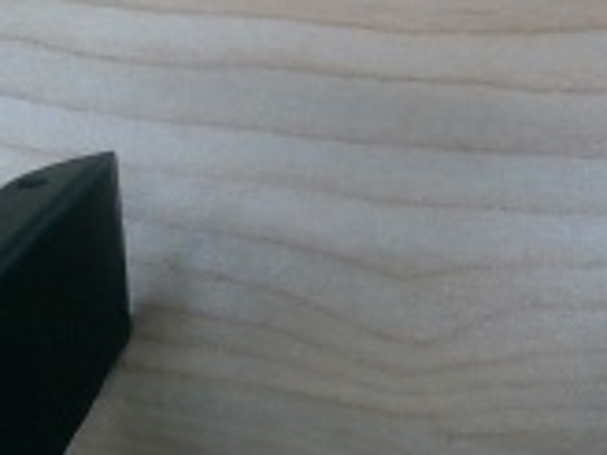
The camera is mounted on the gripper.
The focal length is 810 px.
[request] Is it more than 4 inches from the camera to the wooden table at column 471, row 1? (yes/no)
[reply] Yes.
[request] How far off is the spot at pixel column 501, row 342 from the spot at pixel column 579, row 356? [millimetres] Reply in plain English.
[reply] The distance separating the spot at pixel column 579, row 356 and the spot at pixel column 501, row 342 is roughly 13 millimetres.
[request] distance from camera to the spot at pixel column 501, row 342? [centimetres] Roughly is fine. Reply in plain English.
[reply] The spot at pixel column 501, row 342 is at a depth of 13 centimetres.
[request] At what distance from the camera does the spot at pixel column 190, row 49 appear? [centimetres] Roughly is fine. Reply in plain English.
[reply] Seen from the camera, the spot at pixel column 190, row 49 lies at a depth of 16 centimetres.
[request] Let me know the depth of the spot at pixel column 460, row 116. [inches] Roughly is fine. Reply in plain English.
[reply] Measured from the camera, the spot at pixel column 460, row 116 is 6 inches away.
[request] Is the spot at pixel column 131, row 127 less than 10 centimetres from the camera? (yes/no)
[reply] No.
